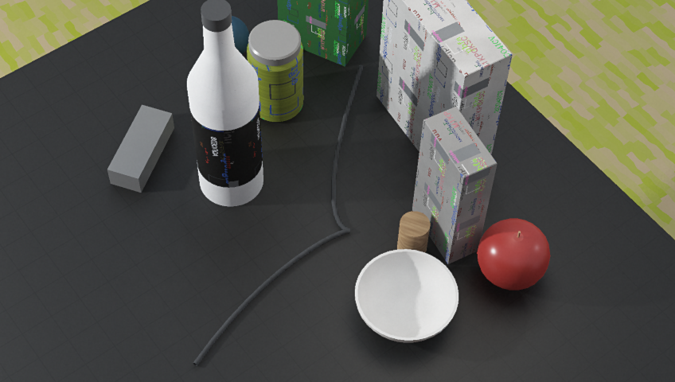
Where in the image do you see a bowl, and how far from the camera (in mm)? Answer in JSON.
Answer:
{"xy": [406, 295], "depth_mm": 1403}

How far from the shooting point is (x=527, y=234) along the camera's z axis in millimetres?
1370

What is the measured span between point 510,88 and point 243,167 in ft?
1.238

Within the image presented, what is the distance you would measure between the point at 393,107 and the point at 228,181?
23.7 cm

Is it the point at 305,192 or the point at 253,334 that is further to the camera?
the point at 305,192

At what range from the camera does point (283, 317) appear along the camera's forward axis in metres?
1.389

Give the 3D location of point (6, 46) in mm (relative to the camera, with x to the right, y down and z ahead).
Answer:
(-715, -312, 2701)

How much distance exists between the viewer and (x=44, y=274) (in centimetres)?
141.4

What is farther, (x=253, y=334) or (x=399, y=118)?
(x=399, y=118)

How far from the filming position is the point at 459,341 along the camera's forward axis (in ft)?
4.517

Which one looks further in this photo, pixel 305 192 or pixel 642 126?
pixel 642 126

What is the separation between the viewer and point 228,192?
1.445 meters

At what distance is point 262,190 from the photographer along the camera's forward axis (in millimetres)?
1483

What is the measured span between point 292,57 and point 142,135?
0.204 m

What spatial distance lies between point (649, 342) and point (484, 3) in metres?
1.532

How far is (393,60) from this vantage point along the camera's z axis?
146.7 cm

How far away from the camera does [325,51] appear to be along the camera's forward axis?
158.4 centimetres

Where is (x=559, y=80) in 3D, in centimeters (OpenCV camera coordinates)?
(47.5, -23.6, 267.7)
